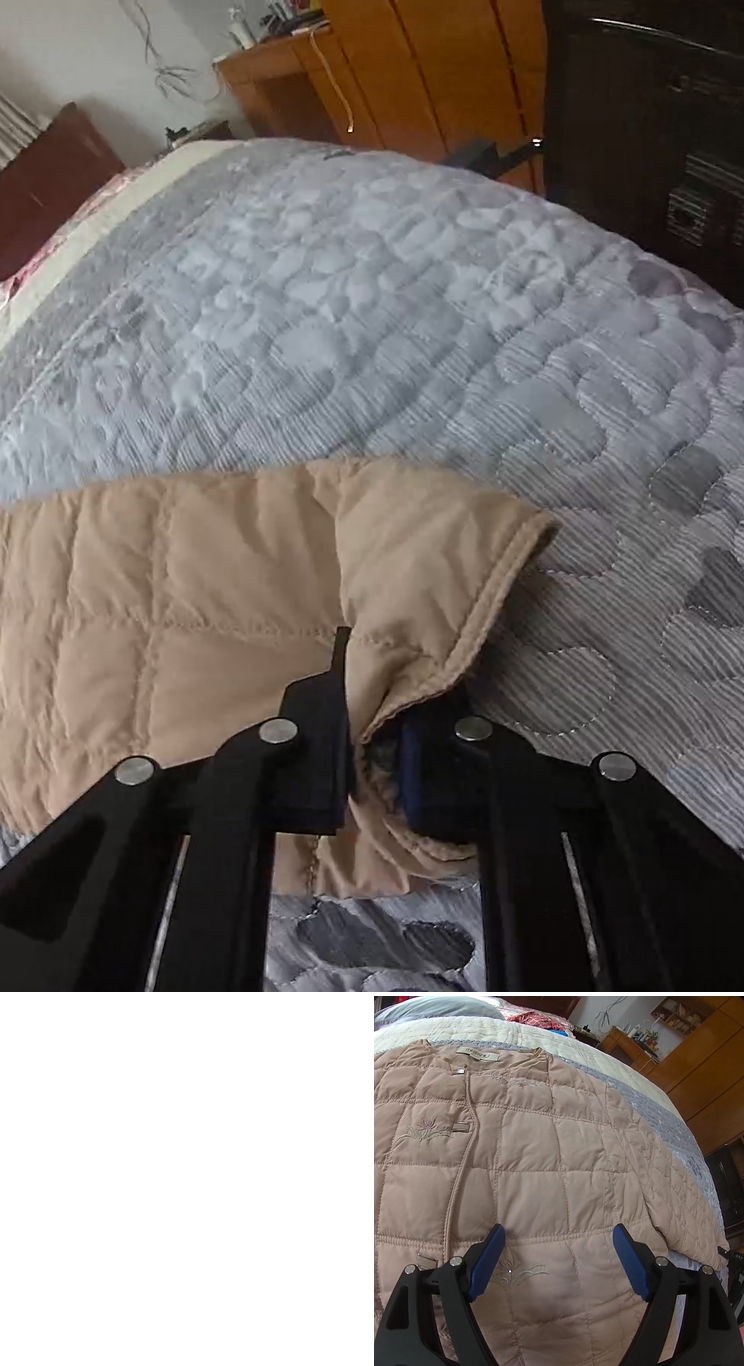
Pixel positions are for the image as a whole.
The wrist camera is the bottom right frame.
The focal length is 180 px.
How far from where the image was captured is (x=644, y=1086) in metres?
0.44

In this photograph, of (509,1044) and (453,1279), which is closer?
(453,1279)

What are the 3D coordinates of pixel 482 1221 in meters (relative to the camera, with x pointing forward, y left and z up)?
(0.112, 0.054, -0.028)

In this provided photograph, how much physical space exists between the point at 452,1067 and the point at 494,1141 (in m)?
0.12

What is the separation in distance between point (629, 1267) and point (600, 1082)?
0.26 m

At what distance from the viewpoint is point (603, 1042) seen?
7.015ft

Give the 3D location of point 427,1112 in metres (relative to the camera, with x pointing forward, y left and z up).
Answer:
(0.111, 0.115, 0.060)

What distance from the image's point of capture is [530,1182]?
13.9cm

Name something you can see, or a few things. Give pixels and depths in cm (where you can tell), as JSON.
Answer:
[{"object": "beige quilted jacket", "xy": [529, 1155], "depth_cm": 14.7}, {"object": "cream quilt", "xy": [507, 1033]}, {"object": "orange wooden wardrobe", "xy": [729, 1053]}]

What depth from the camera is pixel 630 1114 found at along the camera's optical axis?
243 millimetres

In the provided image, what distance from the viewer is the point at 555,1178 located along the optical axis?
15.2 centimetres

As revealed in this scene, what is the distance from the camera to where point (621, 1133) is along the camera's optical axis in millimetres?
215

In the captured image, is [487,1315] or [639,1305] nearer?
[487,1315]

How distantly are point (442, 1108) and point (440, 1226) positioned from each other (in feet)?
0.33

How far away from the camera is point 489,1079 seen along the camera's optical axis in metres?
0.15

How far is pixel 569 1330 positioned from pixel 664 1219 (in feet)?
0.56

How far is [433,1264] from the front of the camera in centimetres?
8.5

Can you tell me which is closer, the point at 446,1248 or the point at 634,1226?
the point at 446,1248
